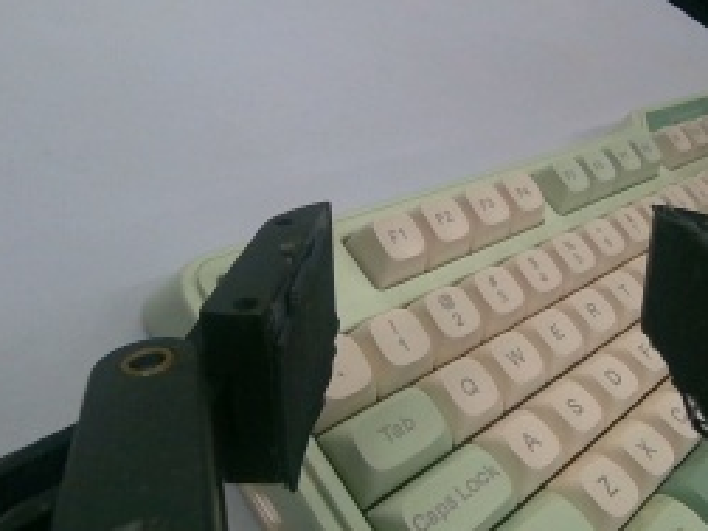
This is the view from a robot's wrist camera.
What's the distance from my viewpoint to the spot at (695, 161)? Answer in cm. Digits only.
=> 26.8
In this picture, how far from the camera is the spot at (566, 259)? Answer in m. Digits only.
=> 0.187
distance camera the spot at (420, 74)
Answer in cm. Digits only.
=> 31.9
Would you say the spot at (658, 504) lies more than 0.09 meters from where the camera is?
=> Yes.
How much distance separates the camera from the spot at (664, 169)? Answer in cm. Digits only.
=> 25.6
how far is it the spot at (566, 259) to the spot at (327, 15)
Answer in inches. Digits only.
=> 8.6
